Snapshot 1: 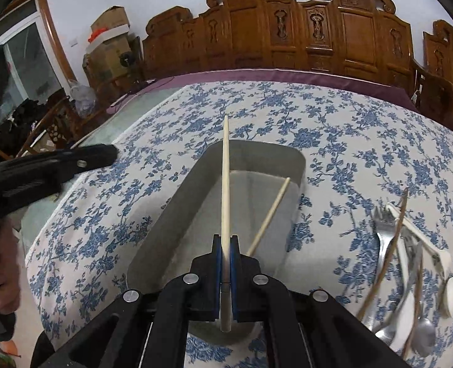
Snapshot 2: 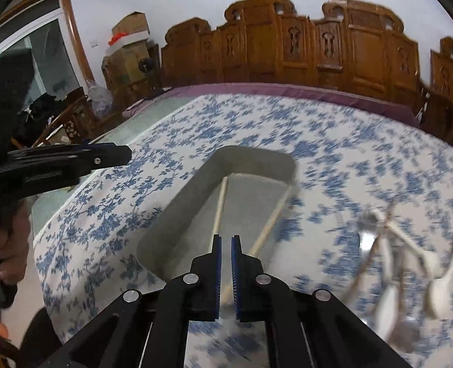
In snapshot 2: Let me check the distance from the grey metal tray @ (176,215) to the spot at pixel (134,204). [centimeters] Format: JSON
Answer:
{"answer_cm": 13.5}
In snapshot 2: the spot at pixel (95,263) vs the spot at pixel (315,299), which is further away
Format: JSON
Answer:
{"answer": "spot at pixel (95,263)"}
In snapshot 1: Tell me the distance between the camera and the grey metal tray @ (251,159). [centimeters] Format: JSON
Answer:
{"answer_cm": 25.3}
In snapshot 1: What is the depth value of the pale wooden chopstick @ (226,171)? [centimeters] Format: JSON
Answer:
{"answer_cm": 15.2}
